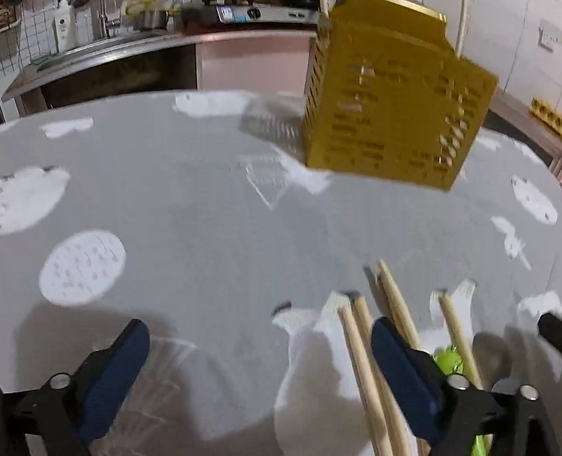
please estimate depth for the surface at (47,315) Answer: 12.0 centimetres
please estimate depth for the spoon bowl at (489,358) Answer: 13.6 centimetres
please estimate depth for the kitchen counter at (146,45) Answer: 65.4 centimetres
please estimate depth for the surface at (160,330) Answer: 13.1 centimetres
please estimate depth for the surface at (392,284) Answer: 16.2 centimetres
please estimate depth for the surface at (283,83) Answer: 114.7 centimetres
